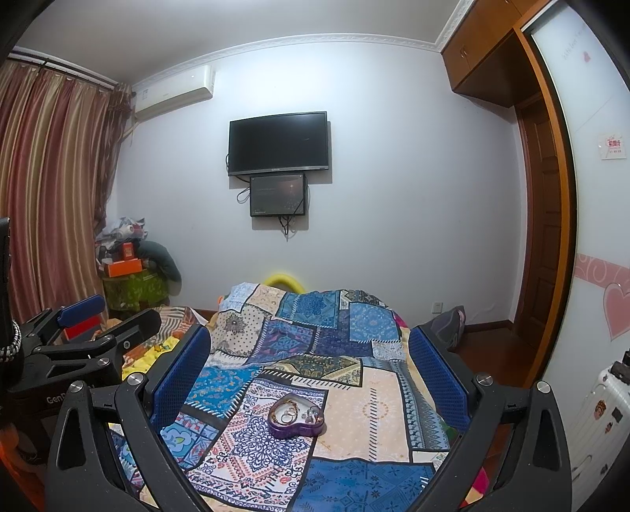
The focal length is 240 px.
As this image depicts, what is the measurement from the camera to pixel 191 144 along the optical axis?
5.542 ft

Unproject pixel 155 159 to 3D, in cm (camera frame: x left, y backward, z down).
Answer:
(136.5, -174.4, -91.0)

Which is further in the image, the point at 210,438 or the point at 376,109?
the point at 376,109

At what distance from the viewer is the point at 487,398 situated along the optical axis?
0.065 m

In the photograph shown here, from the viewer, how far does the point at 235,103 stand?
1593 millimetres

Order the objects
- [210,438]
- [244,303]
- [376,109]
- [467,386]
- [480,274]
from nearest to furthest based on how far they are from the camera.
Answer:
[467,386] < [210,438] < [244,303] < [376,109] < [480,274]

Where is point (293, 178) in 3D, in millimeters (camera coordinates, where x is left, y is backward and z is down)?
(93, -1579, -555)

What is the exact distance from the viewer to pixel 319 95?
1520 millimetres

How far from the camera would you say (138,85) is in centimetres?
157.9

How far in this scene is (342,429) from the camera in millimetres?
366

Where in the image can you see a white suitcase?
(599,410)

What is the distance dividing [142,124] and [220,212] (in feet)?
4.469

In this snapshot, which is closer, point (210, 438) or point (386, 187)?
point (210, 438)

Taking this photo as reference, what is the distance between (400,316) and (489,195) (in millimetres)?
1220

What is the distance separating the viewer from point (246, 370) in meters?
0.552

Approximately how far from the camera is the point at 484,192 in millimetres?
1488

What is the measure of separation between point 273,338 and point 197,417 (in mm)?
487

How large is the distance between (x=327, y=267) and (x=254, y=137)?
3.536 feet
